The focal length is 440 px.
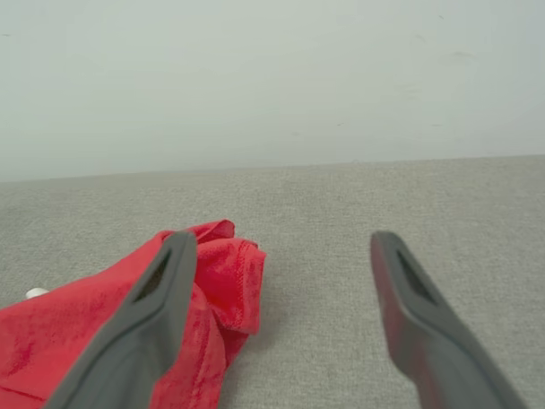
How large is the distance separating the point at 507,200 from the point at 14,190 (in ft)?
1.855

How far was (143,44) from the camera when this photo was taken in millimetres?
645

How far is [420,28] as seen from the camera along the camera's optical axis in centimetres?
58.6

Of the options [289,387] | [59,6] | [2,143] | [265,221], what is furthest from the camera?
[2,143]

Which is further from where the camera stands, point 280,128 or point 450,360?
point 280,128

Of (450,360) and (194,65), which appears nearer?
(450,360)

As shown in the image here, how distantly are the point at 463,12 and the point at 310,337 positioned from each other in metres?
0.495

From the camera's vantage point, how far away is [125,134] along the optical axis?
2.389 ft

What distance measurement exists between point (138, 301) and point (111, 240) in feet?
1.138

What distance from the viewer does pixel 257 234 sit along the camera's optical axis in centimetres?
38.9

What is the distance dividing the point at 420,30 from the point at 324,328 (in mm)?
464

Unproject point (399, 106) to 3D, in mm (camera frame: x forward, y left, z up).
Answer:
(646, -186, 145)

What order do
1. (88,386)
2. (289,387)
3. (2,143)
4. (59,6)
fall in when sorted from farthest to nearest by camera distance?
(2,143) → (59,6) → (289,387) → (88,386)

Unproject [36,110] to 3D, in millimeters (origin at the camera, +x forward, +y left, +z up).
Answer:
(727, 391, 155)

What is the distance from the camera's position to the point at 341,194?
1.431 ft

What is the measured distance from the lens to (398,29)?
59.1 centimetres

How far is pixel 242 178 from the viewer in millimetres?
496

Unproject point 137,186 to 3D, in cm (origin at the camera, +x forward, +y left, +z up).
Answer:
(51.6, 15.8, 2.2)

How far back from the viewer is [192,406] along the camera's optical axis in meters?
0.229

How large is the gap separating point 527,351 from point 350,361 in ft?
0.354

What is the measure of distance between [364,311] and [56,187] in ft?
1.403

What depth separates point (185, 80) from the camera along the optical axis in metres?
0.666

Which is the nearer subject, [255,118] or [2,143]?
[255,118]
